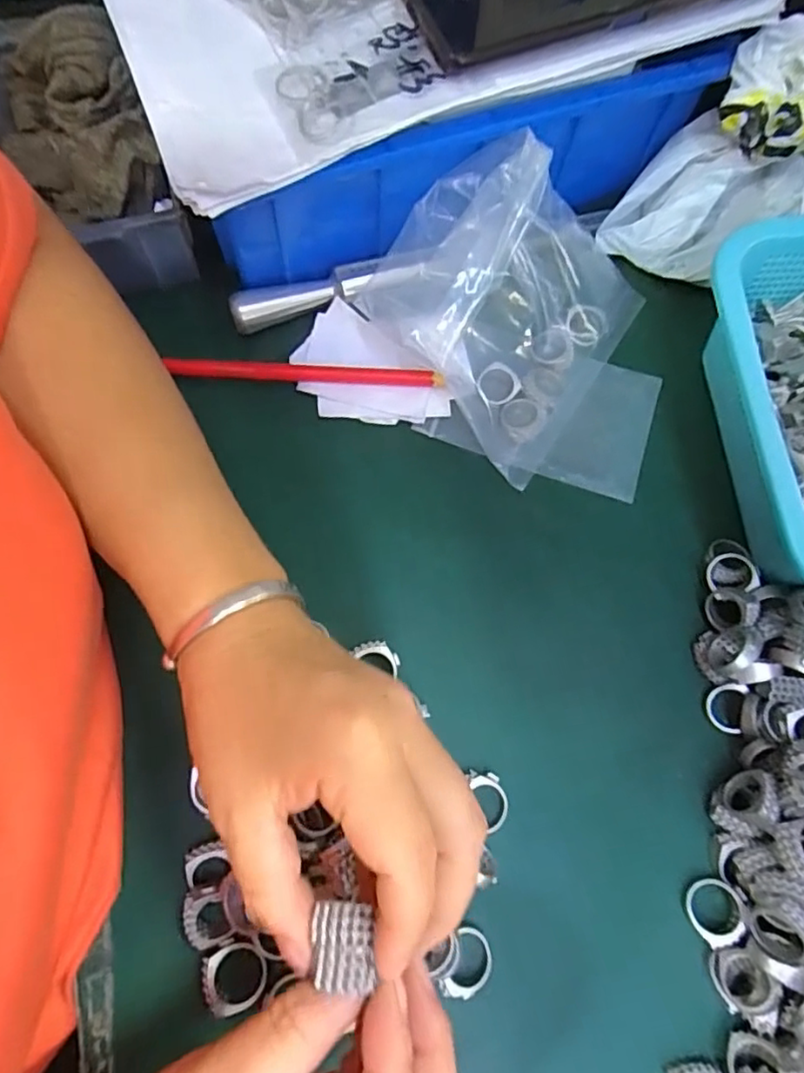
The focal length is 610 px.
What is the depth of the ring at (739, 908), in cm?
26.2
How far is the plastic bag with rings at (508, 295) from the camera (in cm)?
31.3
